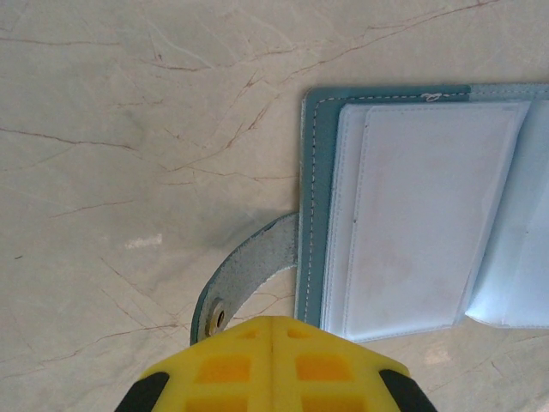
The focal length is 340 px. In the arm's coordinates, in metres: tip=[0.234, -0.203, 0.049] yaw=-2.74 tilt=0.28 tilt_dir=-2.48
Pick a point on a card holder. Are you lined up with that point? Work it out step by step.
Card holder: pixel (420, 215)
Where the gripper would land: (250, 277)
Offset right in the image ≈ 0.061 m
Offset up in the image ≈ 0.020 m
Image right, in the arm's axes = (cos(yaw), sin(yaw)) = (cos(-2.74), sin(-2.74)) = (-0.920, -0.391)
Image up, in the arm's axes = (-sin(yaw), cos(yaw)) = (0.391, -0.920)
Move = offset right × image right + offset up × image up = 0.061 × (-0.920, -0.391) + 0.020 × (0.391, -0.920) = (-0.048, -0.042) m
Target = tip + move = (0.234, -0.203) + (-0.048, -0.042) = (0.186, -0.245) m
Length of the move = √((-0.048)² + (-0.042)²) = 0.064 m
Lined up (within 0.02 m)? 0.064 ≥ 0.02, so no
